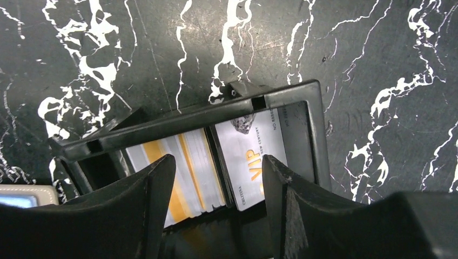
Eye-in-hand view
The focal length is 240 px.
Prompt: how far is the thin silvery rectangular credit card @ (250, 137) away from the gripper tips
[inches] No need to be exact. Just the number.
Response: 2

